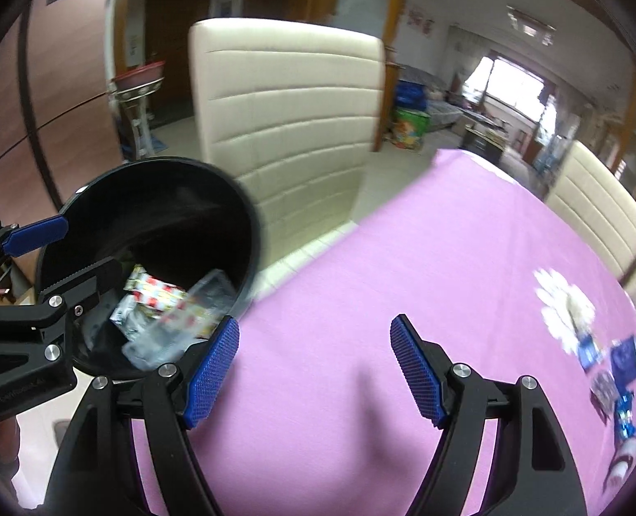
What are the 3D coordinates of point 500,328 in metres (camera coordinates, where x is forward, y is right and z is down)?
(0.174, 0.159, 0.061)

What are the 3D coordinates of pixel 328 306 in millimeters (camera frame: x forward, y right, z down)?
(173, 7, 33)

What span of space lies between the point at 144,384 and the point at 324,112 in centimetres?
46.7

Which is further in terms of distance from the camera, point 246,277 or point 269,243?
point 269,243

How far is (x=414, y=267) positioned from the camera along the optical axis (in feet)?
0.682

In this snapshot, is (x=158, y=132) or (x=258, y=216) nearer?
(x=258, y=216)

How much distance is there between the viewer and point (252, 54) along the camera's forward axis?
0.828 feet

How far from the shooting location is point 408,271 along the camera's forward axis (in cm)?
20.5

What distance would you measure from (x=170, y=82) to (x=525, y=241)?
4.023 metres

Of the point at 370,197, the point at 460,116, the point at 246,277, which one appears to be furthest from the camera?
the point at 460,116

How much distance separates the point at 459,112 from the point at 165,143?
4340 mm

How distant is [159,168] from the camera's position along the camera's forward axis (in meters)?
0.219

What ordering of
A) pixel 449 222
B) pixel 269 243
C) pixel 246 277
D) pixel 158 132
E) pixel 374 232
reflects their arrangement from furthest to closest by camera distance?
pixel 158 132 → pixel 269 243 → pixel 449 222 → pixel 374 232 → pixel 246 277

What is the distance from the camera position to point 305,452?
0.107 m

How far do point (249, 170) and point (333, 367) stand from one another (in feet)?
1.050

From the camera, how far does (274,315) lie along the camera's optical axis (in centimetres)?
16.2

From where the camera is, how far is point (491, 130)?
2.414 m

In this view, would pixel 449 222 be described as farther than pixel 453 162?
No

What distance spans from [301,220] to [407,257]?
1.207ft

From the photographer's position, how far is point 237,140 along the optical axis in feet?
1.038

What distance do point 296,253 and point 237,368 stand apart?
484mm

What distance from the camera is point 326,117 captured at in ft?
1.367

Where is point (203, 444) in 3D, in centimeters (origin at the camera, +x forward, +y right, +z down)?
(9.9, -6.1, 10.0)
